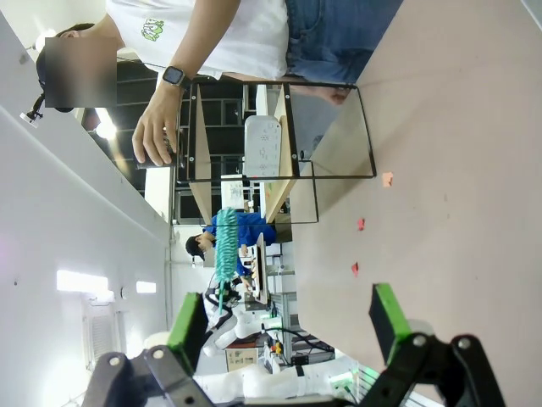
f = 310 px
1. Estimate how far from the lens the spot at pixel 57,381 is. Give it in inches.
about 66.0 inches
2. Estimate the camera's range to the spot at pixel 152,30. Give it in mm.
about 580 millimeters
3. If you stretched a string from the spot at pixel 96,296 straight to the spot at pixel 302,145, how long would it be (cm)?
about 245.9 centimeters
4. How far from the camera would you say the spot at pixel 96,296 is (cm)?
about 265.4 centimeters
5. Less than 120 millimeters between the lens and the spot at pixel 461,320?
no
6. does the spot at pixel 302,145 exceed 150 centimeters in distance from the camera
yes
